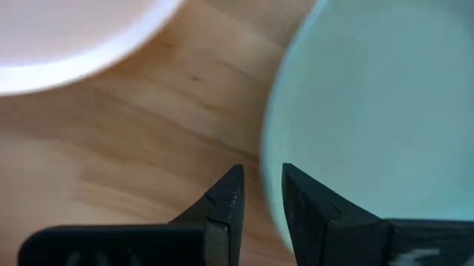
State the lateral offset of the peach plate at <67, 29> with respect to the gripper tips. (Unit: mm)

84 mm to the left

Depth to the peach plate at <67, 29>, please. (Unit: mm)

99 mm

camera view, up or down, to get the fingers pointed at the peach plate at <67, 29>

Up

